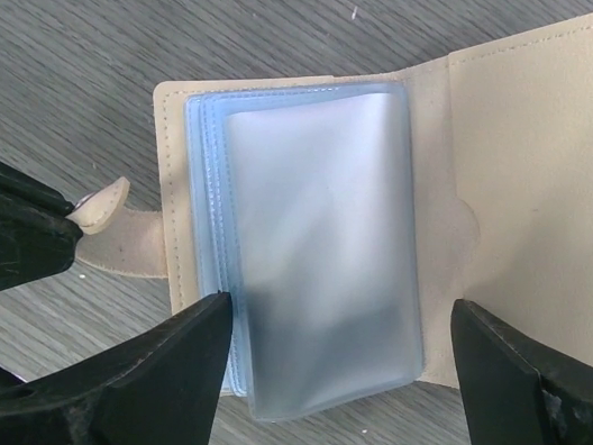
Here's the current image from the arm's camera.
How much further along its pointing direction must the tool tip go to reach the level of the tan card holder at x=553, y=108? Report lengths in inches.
approx. 1.0 in
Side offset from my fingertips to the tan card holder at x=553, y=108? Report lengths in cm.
right 5.5 cm
